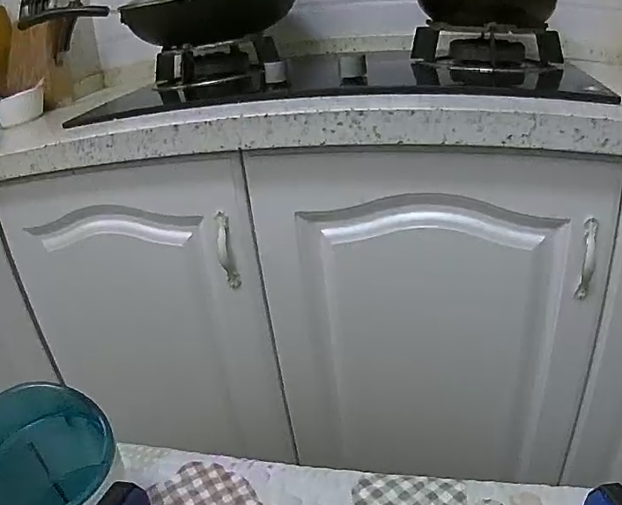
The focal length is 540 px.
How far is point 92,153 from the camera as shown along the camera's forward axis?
666 millimetres

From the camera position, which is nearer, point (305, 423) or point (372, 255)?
point (372, 255)

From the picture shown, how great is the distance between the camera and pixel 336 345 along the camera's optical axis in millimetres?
743

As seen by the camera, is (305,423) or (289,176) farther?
(305,423)

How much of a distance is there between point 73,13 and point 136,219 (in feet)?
1.499

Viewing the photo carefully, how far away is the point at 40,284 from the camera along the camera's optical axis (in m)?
0.832

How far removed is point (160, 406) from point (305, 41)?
78.4 centimetres

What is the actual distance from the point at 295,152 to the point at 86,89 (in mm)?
793

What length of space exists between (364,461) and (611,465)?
0.416 meters

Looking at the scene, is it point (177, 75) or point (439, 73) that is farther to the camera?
point (177, 75)

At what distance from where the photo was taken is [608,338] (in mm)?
630

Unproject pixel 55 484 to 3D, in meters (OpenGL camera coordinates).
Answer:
(-0.212, -0.177, -0.375)

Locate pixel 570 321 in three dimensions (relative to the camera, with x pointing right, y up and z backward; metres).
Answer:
(0.331, -0.081, -0.635)

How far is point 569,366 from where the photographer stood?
2.186ft

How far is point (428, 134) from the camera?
0.555 meters

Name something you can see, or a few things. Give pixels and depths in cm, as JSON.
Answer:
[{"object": "lidded black wok", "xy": [213, 5], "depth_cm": 77.5}, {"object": "speckled stone counter", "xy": [442, 124], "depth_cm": 54.7}]

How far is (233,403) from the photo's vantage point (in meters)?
0.851

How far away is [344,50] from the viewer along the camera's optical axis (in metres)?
1.091
